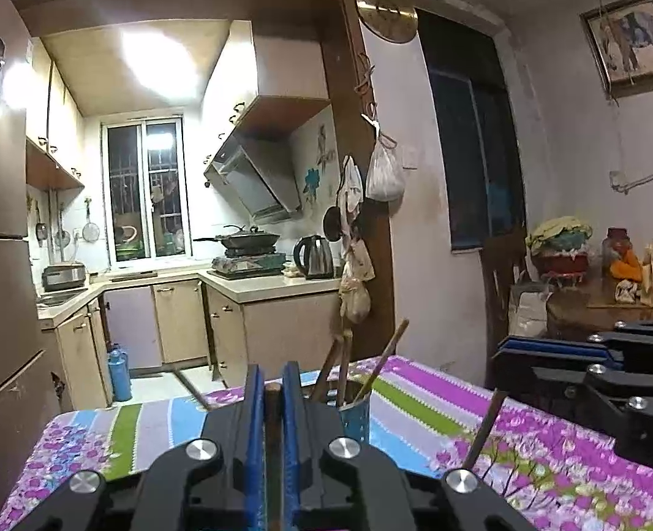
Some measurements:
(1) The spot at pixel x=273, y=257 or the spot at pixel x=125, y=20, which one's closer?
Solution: spot at pixel x=125, y=20
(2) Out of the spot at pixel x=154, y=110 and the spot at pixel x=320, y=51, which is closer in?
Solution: spot at pixel x=320, y=51
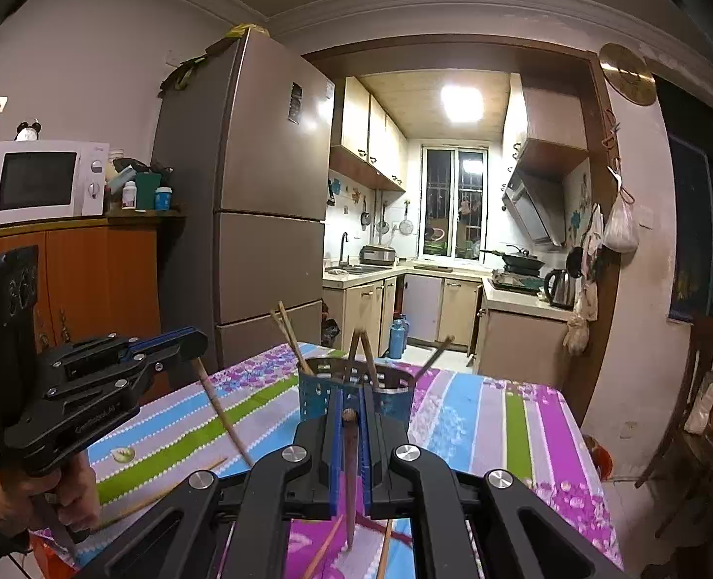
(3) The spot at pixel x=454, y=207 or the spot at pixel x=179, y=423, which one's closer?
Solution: spot at pixel x=179, y=423
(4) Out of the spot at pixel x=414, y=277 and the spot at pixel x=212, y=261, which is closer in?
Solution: spot at pixel x=212, y=261
